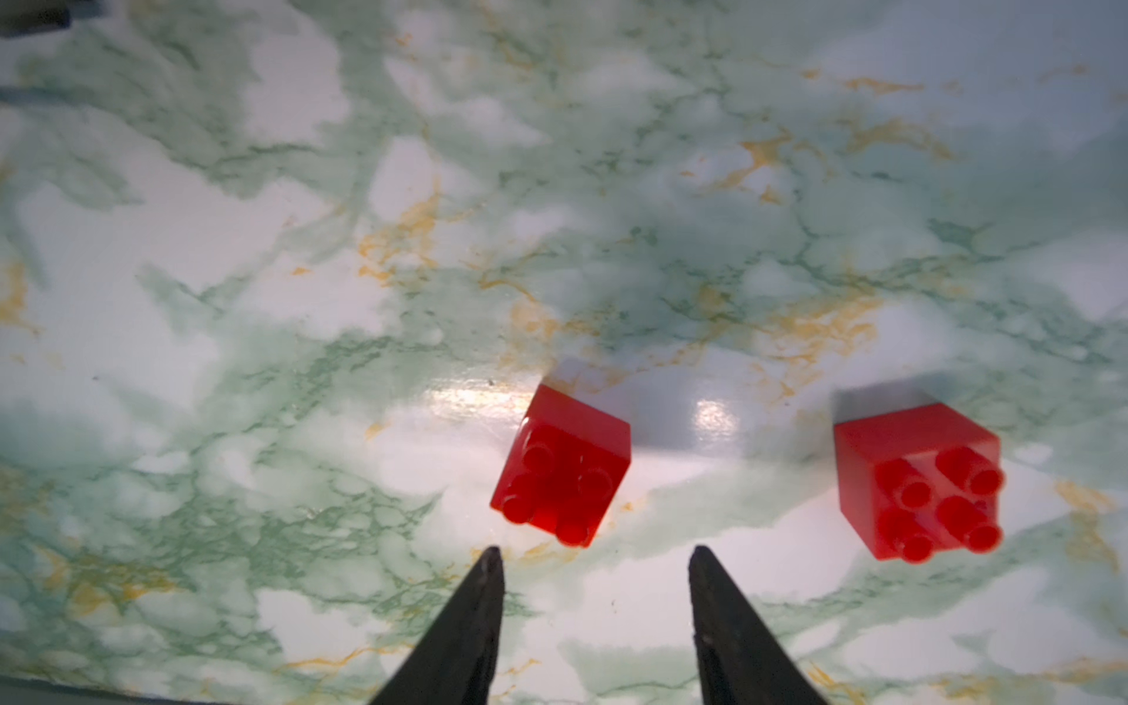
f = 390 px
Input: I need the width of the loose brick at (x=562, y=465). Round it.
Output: about 3 centimeters
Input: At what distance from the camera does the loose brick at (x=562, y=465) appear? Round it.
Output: about 11 centimeters
